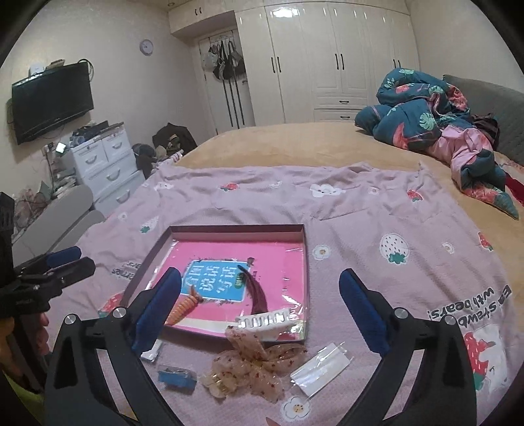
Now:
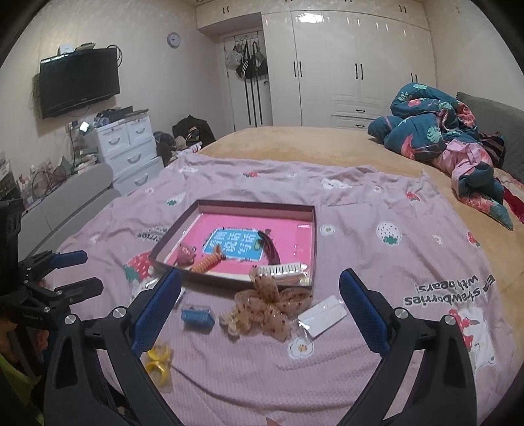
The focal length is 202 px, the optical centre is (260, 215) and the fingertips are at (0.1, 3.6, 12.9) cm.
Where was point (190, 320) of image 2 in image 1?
[168, 384]
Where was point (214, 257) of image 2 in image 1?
[189, 302]
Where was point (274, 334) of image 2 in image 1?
[264, 395]
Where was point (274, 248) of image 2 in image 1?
[258, 286]
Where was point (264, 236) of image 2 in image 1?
[246, 271]
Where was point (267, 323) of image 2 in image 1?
[254, 386]
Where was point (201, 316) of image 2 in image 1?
[178, 380]
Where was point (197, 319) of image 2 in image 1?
[175, 383]
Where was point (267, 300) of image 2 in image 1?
[252, 360]
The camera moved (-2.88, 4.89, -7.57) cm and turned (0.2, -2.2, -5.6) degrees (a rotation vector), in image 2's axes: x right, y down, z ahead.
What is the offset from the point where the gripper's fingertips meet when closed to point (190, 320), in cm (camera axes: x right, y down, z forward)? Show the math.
Match in image 1: (168, 384)
Lens distortion: too large to triangulate
Estimated depth ≈ 24.3 cm
Right of the camera ≈ -9.9 cm
Down from the camera ≈ 14.8 cm
Offset = (right, down, depth) - fingertips = (-9.9, 14.8, 24.3) - (0.1, 3.6, 12.9) = (-10.0, 11.2, 11.4) cm
If I closed now, would that point be between the fingertips? no
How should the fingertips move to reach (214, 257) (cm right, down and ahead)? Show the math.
Match in image 1: (189, 302)
Lens distortion: too large to triangulate
Estimated depth ≈ 36.6 cm
Right of the camera ≈ -8.6 cm
Down from the camera ≈ 7.9 cm
Offset = (right, down, depth) - fingertips = (-8.6, 7.9, 36.6) - (0.1, 3.6, 12.9) = (-8.7, 4.3, 23.7) cm
If I closed now, would that point be between the fingertips? no
